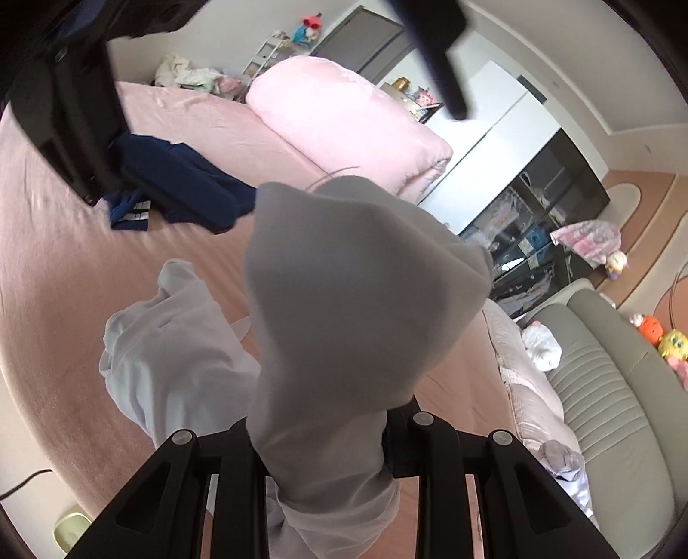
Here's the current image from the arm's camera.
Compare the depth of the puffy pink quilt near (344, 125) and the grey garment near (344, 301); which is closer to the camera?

the grey garment

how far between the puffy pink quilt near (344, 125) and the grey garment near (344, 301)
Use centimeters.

88.9 cm

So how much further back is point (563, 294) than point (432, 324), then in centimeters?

110.0 cm

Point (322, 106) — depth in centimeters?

73.3 cm

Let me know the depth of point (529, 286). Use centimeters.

182.6 cm

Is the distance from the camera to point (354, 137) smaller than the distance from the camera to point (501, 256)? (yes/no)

yes

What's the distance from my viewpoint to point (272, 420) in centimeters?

6.5 cm

